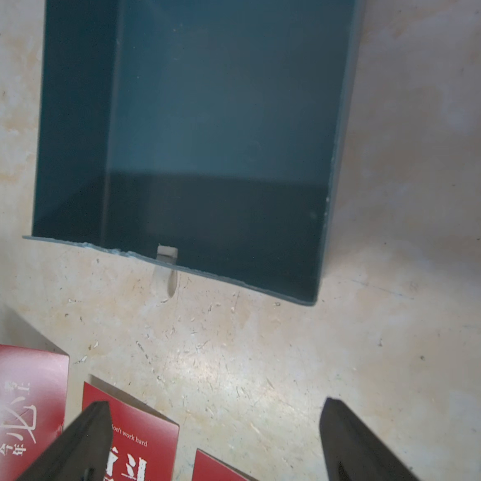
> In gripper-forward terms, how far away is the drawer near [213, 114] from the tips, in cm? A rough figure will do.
14 centimetres
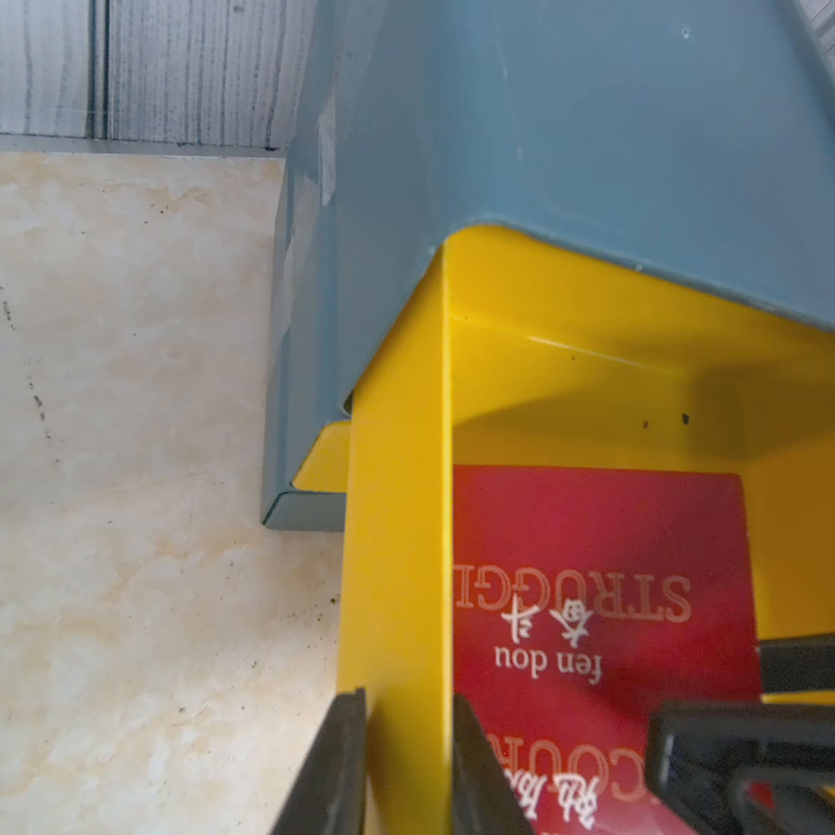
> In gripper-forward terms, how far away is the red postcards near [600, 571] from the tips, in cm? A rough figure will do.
4 centimetres
